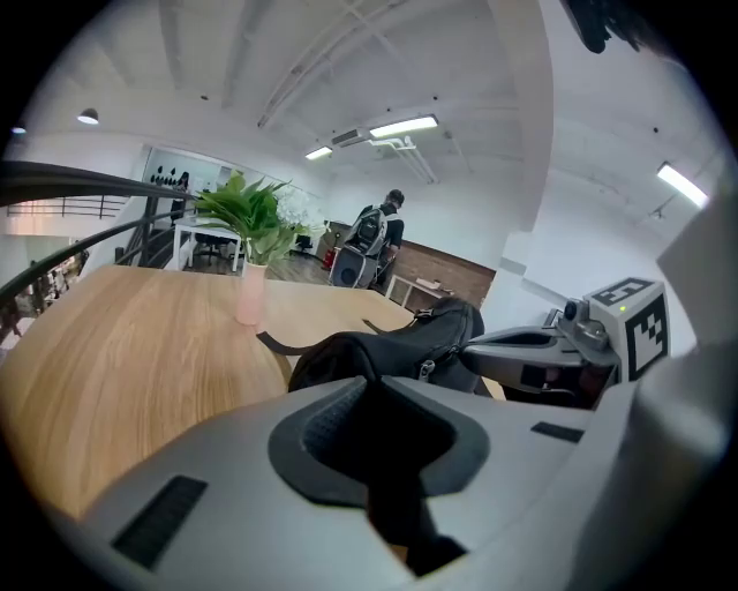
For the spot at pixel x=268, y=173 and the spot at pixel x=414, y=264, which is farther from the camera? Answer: I'd go with the spot at pixel x=268, y=173.
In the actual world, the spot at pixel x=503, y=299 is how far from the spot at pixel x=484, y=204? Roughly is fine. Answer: That's roughly 1.6 m.
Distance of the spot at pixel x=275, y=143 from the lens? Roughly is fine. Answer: 3.6 m.
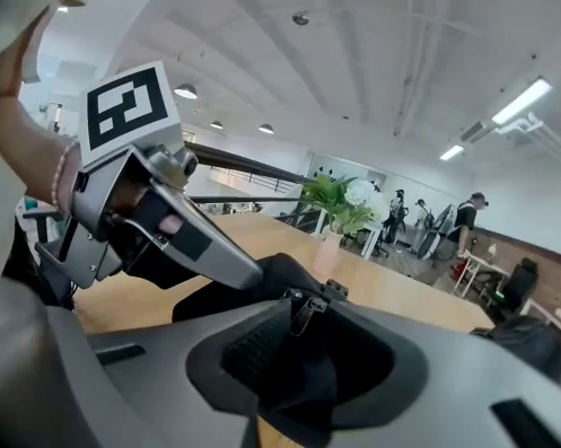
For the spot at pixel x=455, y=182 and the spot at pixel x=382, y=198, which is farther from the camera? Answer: I'd go with the spot at pixel x=455, y=182.
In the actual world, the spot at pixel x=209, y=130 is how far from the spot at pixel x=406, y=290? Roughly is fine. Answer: That's roughly 7.9 m.
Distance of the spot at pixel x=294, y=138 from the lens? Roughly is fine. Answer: 5.6 m.
